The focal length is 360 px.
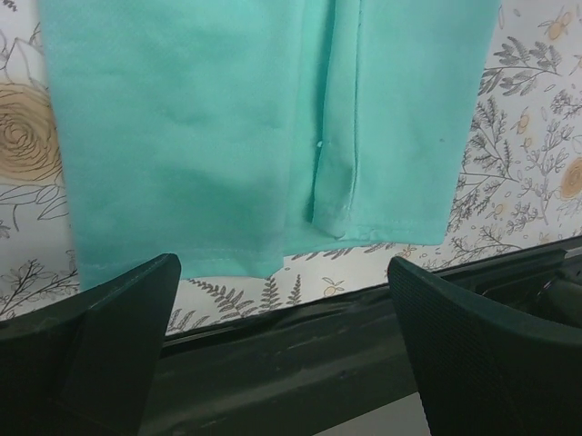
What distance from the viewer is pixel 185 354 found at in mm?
212

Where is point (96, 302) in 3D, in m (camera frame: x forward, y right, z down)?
(0.092, -0.049, 0.021)

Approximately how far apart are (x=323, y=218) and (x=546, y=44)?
0.664 feet

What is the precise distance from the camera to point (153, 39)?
14.6cm

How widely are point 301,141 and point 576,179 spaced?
0.282 meters

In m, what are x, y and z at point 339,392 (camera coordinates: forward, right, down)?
(0.288, 0.045, 0.140)

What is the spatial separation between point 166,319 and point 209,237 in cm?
5.0

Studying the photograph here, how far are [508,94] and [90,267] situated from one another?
0.278 meters

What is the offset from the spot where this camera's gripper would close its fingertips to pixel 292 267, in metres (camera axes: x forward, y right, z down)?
(0.071, 0.007, 0.010)

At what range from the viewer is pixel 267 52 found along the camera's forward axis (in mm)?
166

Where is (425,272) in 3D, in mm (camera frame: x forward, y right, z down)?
(122, 49, 17)

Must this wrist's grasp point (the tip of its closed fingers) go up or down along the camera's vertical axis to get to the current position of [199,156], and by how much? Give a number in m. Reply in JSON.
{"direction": "up", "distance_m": 0.048}

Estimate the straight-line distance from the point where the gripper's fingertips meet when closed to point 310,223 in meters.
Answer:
0.065

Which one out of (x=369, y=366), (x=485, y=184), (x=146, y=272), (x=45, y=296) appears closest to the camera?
(x=146, y=272)

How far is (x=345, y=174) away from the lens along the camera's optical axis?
7.29 inches

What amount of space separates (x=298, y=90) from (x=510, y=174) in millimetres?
197

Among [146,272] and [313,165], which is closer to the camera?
[146,272]

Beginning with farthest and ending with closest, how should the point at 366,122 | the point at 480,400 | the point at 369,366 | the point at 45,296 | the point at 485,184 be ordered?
the point at 369,366 → the point at 485,184 → the point at 366,122 → the point at 45,296 → the point at 480,400

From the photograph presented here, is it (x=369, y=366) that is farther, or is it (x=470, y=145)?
(x=369, y=366)

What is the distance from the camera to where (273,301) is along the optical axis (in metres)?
0.224

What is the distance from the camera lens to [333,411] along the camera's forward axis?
294mm

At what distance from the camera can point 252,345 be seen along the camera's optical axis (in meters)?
0.233

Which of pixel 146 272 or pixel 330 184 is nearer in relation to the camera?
pixel 146 272

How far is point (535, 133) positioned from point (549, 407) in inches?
10.72

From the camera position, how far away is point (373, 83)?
0.643 ft

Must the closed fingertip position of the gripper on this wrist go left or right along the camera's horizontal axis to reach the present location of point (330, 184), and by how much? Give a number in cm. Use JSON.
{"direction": "right", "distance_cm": 2.6}

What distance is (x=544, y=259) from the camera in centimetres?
34.2
